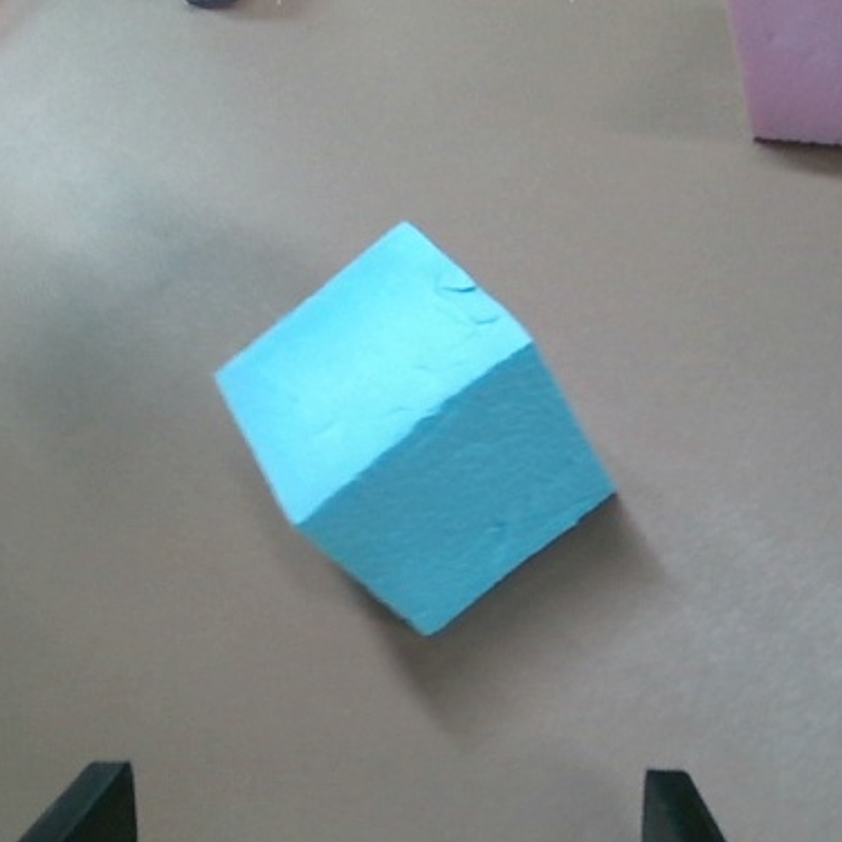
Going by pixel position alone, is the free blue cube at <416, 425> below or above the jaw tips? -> above
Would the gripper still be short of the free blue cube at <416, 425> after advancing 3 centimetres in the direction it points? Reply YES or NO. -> NO
